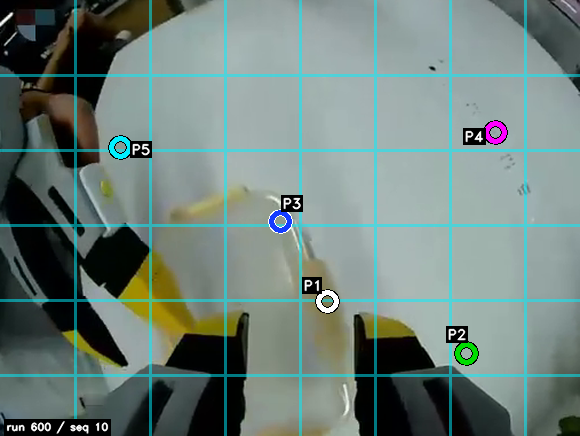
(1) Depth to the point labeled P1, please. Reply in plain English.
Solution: The point labeled P1 sits about 20.3 cm away.
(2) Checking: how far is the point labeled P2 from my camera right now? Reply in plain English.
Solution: It's about 16.4 cm away.
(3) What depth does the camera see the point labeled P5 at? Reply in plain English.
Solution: The camera is 29.6 cm from the point labeled P5.
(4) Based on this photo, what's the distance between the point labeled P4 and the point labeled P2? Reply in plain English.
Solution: 27.2 cm or so.
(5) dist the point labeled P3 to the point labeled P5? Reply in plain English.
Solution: Just about 28.5 cm.
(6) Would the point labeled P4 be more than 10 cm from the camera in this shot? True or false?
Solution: true
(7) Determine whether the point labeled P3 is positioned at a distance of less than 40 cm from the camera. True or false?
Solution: true
